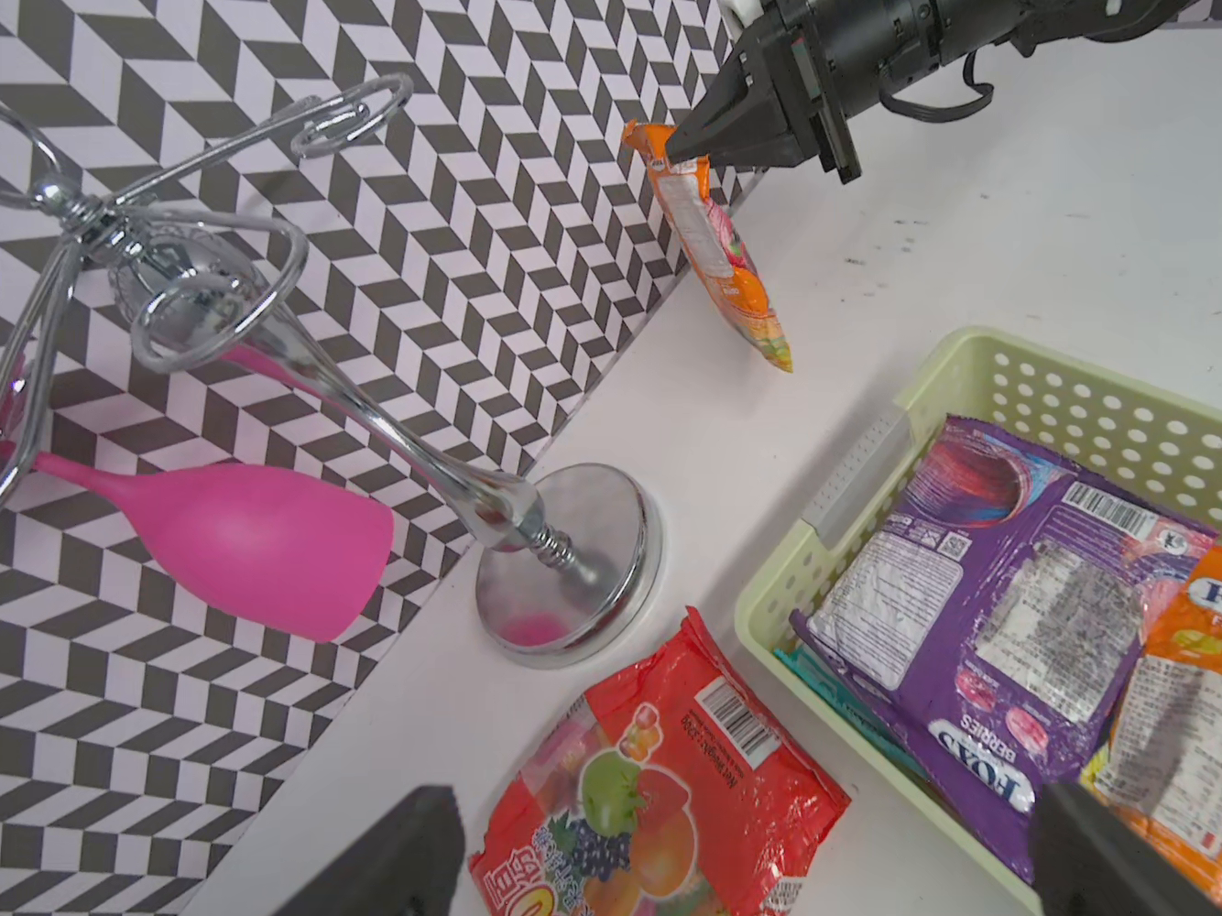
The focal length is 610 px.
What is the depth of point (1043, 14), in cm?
30.6
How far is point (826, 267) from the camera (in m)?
0.53
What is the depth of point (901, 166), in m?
0.56
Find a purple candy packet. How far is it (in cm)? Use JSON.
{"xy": [982, 622], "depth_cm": 29.0}
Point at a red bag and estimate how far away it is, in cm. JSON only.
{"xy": [664, 816], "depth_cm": 29.5}
